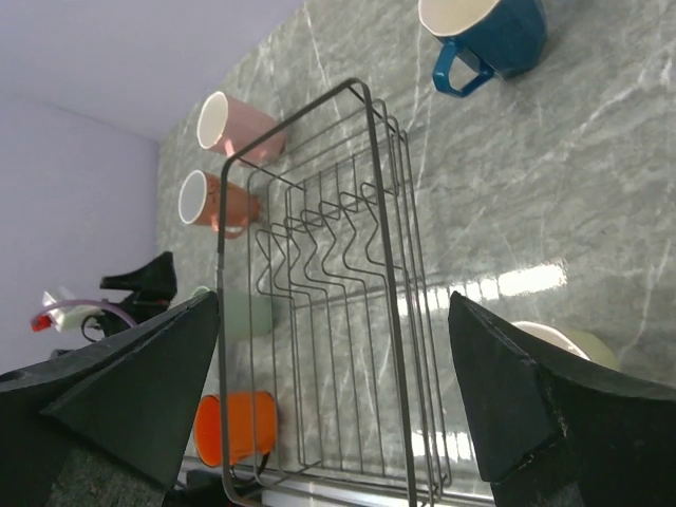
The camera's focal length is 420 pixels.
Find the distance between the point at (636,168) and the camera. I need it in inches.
Estimated at 12.9in.
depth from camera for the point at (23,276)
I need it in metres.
Looks like 0.757m.
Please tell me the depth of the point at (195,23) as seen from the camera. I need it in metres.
Roughly 0.700m.
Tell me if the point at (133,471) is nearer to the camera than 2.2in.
no
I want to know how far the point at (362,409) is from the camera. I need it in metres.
0.479m or so.
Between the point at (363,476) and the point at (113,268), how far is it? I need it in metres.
Roughly 0.692m in a straight line.
